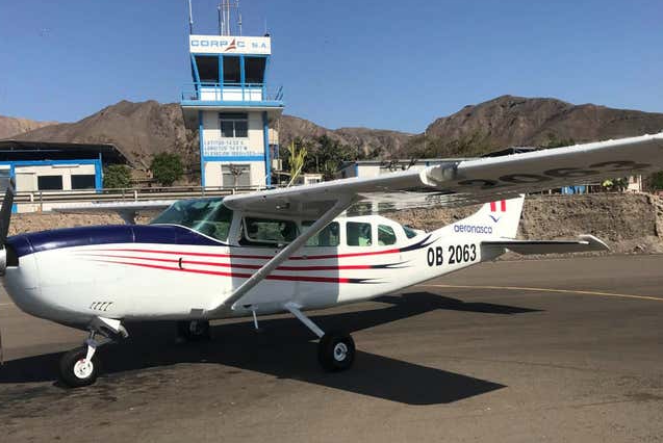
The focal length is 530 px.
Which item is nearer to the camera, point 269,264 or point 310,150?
point 269,264

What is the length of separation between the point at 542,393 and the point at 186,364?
4373mm

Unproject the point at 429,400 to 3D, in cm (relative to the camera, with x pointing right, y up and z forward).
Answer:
(99, -181, 535)

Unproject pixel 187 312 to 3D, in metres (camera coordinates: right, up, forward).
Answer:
(-1.74, -1.10, 6.50)

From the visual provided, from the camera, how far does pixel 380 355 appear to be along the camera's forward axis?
728cm

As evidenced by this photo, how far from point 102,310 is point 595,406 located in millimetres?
5173

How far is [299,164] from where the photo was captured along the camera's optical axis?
146 feet

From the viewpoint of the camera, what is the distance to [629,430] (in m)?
4.52

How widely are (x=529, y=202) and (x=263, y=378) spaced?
68.4ft

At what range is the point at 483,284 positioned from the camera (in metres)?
13.9

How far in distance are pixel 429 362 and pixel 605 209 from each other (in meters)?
20.2

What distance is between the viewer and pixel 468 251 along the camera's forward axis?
9.68 meters

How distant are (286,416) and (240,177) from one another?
93.6 ft

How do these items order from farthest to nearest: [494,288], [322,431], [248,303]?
[494,288] > [248,303] > [322,431]

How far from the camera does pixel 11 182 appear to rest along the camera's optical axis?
5266 mm

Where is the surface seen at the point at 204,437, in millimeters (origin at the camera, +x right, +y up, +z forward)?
(-1086, -1849, 4618)

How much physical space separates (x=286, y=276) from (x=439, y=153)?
187 feet

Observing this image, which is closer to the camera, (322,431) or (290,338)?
(322,431)

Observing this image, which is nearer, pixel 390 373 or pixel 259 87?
pixel 390 373

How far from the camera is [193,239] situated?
6.48 m

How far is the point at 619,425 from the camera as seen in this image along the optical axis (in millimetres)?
4611

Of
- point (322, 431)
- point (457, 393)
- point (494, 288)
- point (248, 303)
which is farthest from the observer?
point (494, 288)

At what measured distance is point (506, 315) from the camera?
9736mm
